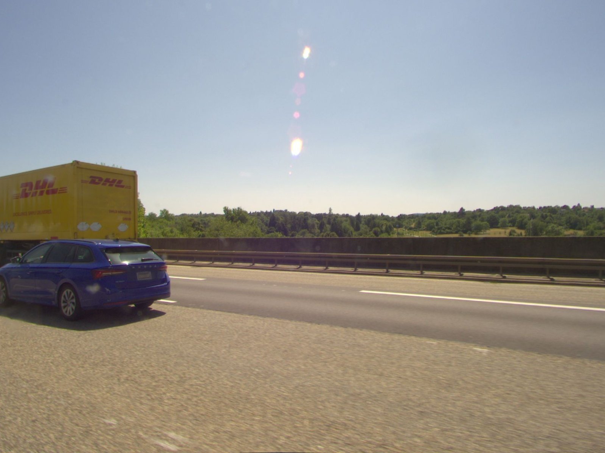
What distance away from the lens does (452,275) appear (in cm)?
1386

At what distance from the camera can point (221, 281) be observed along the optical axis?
1283 centimetres

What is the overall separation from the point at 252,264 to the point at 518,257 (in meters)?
11.3

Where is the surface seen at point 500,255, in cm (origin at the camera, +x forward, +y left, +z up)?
(1417, -725, -105)

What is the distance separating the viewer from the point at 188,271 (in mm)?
16175

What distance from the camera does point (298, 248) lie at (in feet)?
59.5

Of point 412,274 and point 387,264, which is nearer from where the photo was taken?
point 412,274

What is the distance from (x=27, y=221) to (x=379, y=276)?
1380cm

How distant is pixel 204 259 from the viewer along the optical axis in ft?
69.2

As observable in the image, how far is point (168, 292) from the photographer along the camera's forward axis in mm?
6792

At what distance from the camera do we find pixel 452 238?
14.9 m

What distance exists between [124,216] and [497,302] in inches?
493

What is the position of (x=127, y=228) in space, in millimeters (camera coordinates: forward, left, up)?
(13852, 6706, -65)

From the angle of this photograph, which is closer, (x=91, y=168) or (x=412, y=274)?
(x=91, y=168)

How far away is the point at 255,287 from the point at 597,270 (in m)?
10.5

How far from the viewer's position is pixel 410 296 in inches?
398

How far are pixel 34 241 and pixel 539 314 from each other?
17.4 meters

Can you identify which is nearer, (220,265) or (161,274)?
(161,274)

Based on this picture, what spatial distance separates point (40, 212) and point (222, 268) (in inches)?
304

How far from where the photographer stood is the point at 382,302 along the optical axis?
881 centimetres

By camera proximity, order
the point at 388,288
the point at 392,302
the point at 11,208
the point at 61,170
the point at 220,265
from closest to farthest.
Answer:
the point at 392,302, the point at 388,288, the point at 61,170, the point at 11,208, the point at 220,265

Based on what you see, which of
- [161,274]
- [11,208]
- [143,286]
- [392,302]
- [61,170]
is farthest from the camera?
[11,208]

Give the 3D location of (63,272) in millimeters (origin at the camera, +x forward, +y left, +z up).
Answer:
(6592, 4429, -816)
